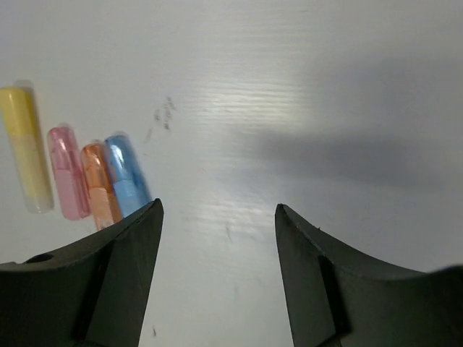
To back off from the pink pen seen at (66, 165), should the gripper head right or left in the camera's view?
Right.
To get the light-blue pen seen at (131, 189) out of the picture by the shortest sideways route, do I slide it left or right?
Left.
